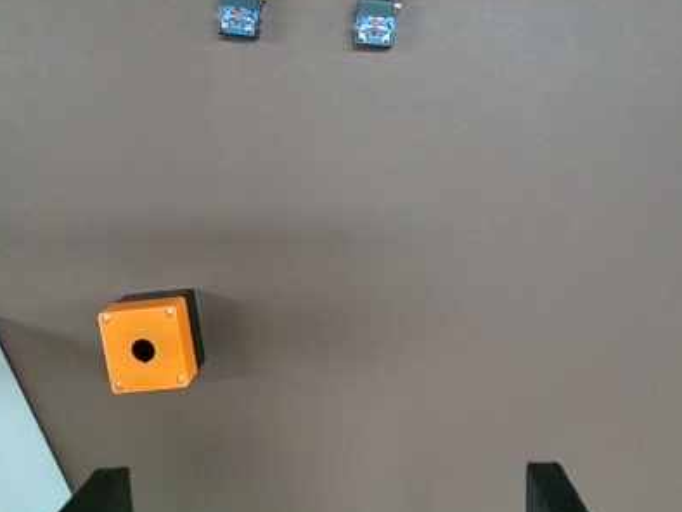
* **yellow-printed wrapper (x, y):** No yellow-printed wrapper in view
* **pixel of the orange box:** 151,346
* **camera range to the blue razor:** Not in view
